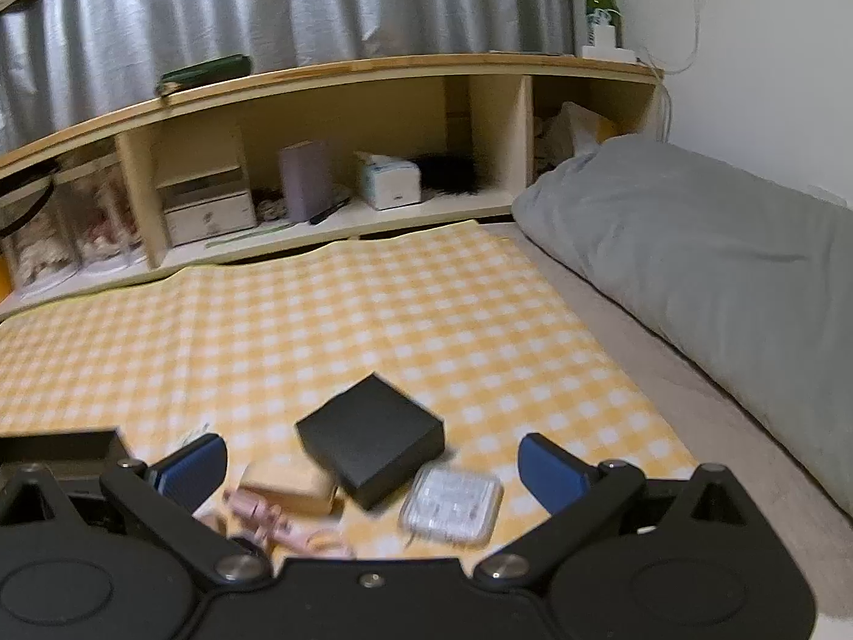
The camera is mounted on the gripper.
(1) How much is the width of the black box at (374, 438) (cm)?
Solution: 10.2cm
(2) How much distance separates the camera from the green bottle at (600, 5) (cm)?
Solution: 73.0cm
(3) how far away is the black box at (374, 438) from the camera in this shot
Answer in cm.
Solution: 38.0cm
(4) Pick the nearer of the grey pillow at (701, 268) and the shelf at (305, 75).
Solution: the grey pillow
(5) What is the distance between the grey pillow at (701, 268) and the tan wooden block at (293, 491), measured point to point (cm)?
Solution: 51.8cm
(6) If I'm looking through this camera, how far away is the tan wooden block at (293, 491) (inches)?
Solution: 13.7in
